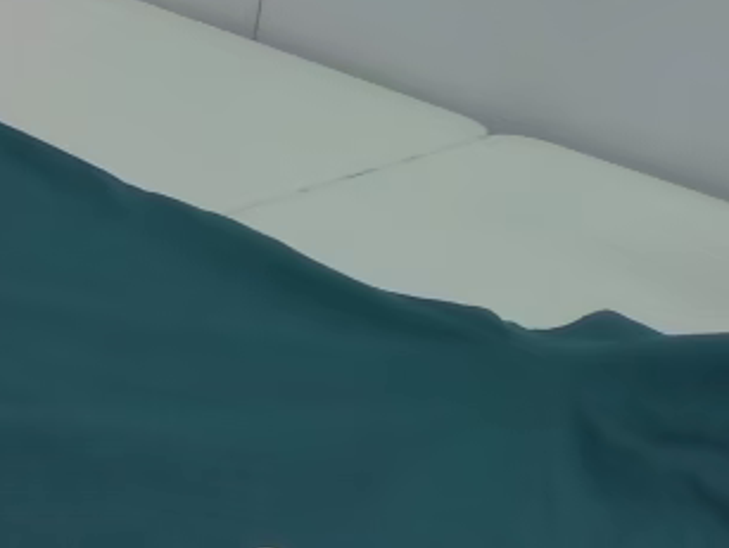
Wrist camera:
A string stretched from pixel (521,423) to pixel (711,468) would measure 62 mm.
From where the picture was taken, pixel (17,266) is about 511 mm away.
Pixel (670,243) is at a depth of 724 mm.
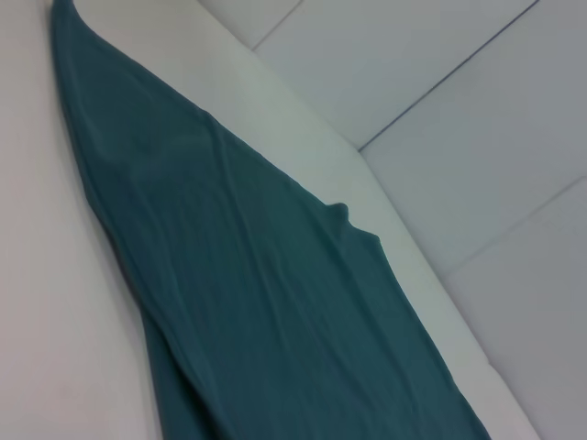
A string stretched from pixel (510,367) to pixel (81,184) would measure 813 mm.
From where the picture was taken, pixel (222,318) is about 342 mm away.
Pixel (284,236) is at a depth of 523 mm.
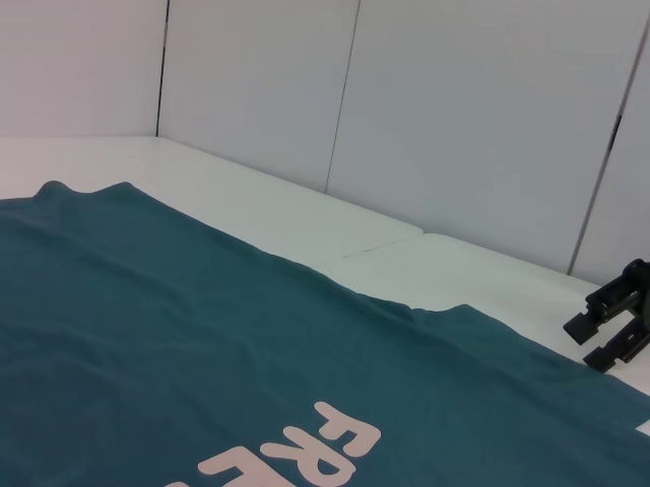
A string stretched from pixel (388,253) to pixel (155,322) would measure 355 mm.
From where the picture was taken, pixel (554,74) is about 759 mm away.
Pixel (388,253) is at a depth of 740 mm.
